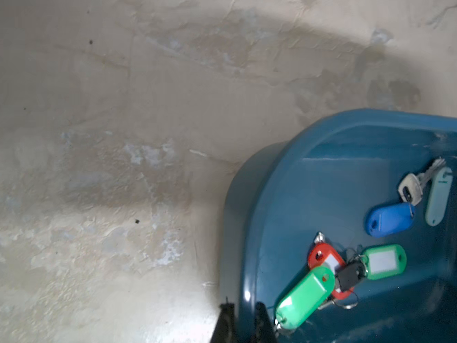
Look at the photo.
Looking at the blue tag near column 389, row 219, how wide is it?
around 2.4cm
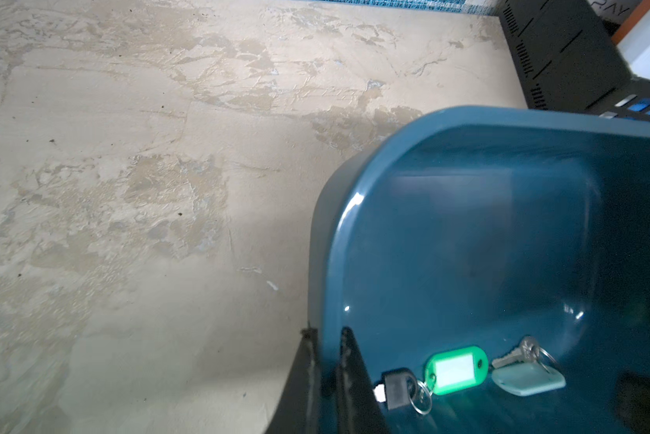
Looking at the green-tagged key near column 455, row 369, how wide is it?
around 2.6cm
